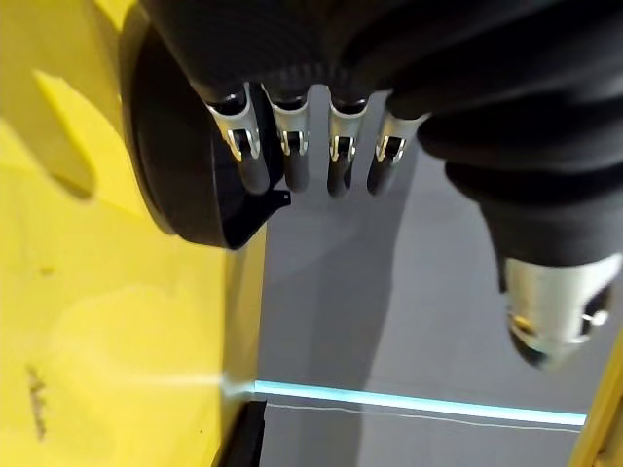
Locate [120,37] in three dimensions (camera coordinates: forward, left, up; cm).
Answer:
(12.1, 7.9, 8.5)

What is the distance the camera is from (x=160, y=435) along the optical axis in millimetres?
211

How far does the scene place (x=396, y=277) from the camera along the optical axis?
74.4cm

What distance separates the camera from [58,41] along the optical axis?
0.316 feet

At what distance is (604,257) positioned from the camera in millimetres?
65

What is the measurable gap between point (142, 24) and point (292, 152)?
0.275 ft

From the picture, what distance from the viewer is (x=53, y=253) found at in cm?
10.7

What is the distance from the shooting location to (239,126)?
104 mm

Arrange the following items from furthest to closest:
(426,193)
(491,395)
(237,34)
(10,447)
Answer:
(491,395), (426,193), (10,447), (237,34)

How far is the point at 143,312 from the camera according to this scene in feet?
0.56

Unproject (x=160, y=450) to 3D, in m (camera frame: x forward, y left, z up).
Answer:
(0.214, 0.110, -0.140)

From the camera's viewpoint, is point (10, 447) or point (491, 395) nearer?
point (10, 447)

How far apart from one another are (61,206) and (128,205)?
36 millimetres

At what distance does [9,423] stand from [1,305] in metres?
0.04

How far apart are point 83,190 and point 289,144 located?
8.2cm

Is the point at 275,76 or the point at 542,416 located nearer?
the point at 275,76

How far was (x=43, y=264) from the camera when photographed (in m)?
0.10

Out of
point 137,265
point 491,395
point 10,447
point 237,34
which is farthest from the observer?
point 491,395

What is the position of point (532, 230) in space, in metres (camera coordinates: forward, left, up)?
(0.064, -0.045, 0.004)

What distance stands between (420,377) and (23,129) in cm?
89.0

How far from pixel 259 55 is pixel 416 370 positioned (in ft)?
2.85

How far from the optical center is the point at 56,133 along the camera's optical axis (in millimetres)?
102

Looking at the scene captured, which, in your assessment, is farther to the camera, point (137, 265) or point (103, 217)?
point (137, 265)
